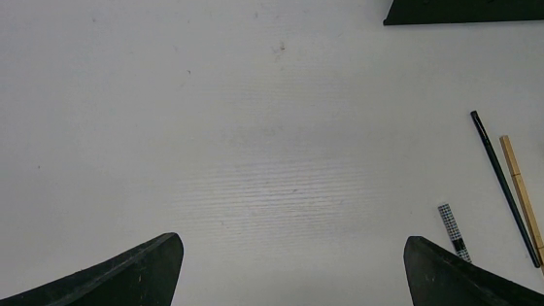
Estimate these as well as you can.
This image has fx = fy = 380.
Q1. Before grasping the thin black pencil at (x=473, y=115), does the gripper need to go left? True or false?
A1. false

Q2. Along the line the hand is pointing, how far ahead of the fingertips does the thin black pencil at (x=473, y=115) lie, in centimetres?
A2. 22.2cm

